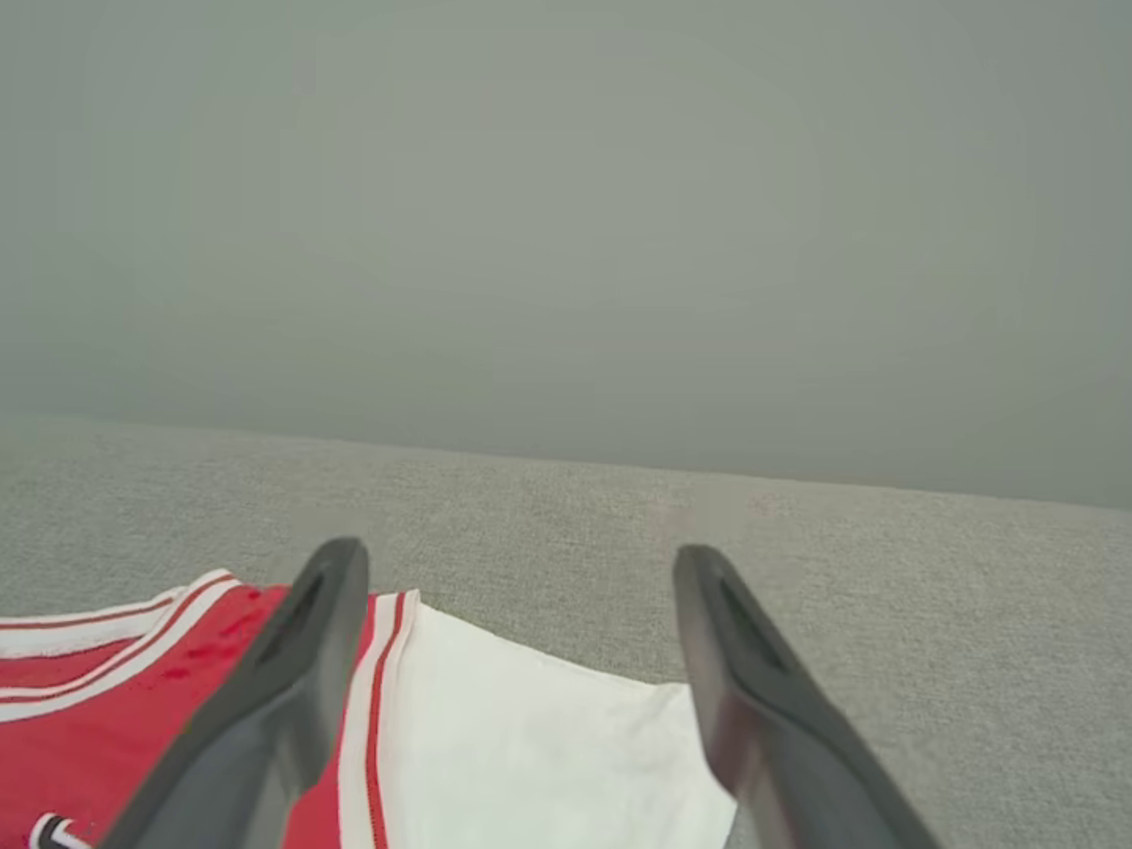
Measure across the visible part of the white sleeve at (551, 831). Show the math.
True size ≈ 9.3 cm
Edge pixels: (387, 831), (727, 831)
Apparent size = 727 − 387 = 340 px
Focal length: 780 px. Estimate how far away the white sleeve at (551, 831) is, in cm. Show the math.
Depth = focal length × true size / apparent size = 780 × 9.3 / 340 = 21.3 cm
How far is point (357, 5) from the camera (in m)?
0.45
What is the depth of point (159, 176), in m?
0.54
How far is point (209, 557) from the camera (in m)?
0.31
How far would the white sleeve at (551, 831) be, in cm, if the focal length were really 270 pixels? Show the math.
Depth = focal length × true size / apparent size = 270 × 9.3 / 340 = 7.4 cm
